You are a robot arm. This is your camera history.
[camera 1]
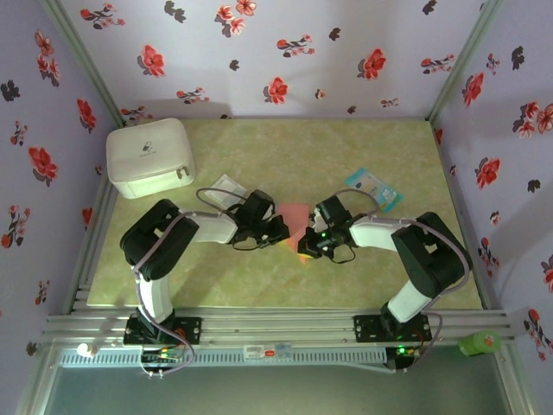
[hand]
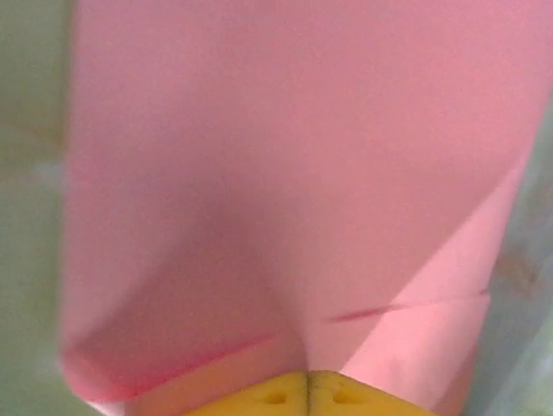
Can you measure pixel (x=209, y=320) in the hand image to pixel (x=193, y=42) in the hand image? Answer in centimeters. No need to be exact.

4cm.

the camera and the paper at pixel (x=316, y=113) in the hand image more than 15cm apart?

Nope.

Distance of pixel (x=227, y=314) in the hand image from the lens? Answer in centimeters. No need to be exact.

8cm.

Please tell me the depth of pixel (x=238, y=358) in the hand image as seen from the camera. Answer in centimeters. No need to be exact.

8cm.

